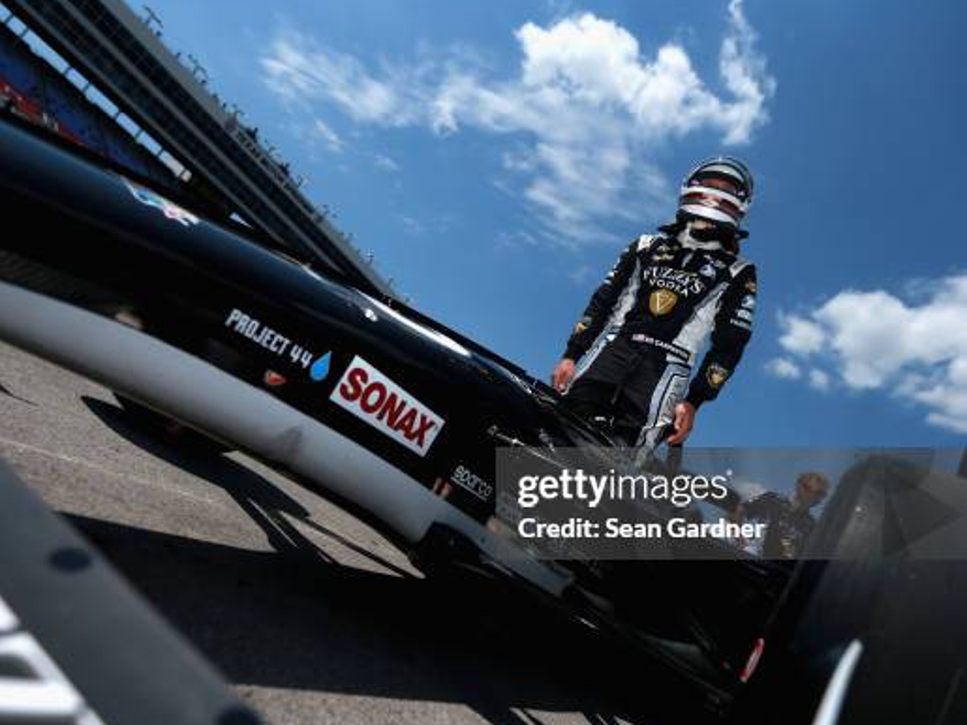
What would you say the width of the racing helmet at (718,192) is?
0.26 m, roughly.

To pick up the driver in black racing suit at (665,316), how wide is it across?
roughly 0.52 m

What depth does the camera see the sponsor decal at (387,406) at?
About 1.75 m from the camera.

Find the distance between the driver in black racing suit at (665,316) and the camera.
Estimated at 2.68 m.

